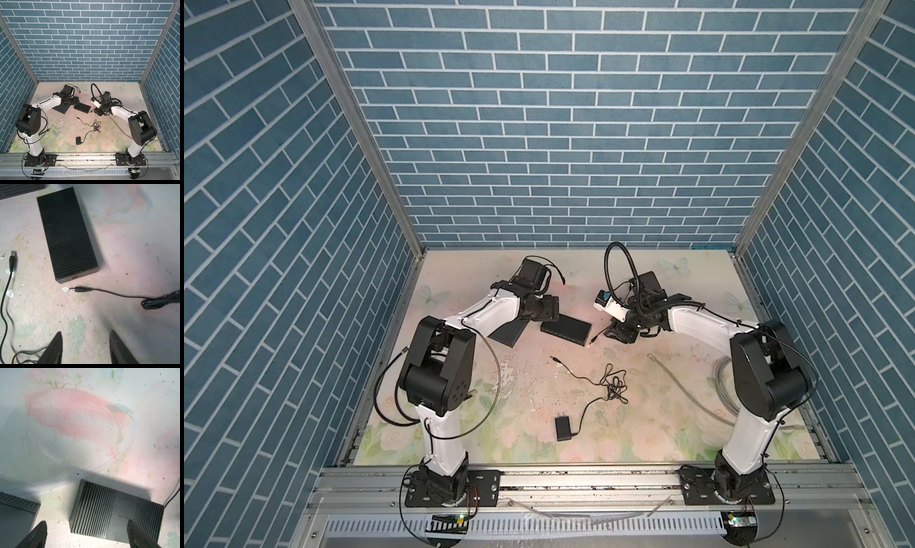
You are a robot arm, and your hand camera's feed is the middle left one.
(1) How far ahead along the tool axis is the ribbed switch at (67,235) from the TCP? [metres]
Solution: 0.110
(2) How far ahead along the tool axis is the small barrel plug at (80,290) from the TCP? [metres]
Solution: 0.077
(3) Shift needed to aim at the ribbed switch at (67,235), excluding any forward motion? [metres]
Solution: 0.025 left and 0.071 up
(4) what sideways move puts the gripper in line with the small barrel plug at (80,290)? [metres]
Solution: 0.004 left
